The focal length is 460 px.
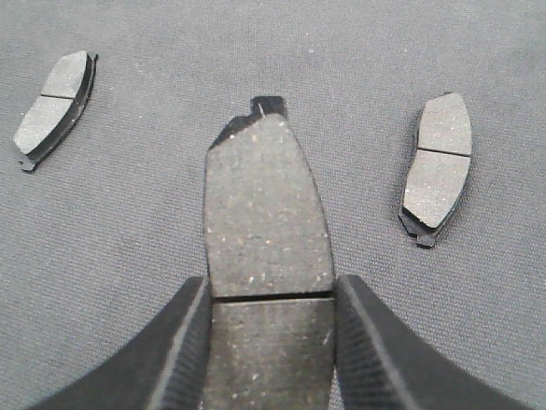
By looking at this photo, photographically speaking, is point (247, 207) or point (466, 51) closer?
point (247, 207)

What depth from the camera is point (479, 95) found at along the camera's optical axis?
12.77 inches

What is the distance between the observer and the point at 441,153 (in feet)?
0.958

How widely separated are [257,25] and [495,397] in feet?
1.203

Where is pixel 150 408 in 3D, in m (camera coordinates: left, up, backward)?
(0.017, -0.028, -0.064)

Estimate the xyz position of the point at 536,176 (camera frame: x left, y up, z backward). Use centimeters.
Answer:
(-16.5, 1.8, -29.2)

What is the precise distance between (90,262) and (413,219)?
0.210 metres

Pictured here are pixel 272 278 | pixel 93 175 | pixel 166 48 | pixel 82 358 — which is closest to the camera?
pixel 272 278

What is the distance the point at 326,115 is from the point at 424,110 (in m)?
0.067

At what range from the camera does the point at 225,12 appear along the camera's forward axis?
39.8 cm

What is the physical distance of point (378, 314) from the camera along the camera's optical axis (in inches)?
3.83

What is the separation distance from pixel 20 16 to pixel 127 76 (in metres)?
0.149

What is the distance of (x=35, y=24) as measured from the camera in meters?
0.425

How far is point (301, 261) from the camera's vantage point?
0.118 metres

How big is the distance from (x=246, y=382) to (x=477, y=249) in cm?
20.4

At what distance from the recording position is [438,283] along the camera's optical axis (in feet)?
0.886

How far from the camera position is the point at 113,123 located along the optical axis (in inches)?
14.10

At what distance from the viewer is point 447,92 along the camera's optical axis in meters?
0.317

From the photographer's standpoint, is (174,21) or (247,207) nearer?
(247,207)

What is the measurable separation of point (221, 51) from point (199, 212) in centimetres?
14.6

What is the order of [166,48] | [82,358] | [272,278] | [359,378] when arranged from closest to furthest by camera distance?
[359,378], [272,278], [82,358], [166,48]

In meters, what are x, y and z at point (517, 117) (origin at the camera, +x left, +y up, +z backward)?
(-0.165, 0.059, -0.312)

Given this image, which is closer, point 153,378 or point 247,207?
point 153,378
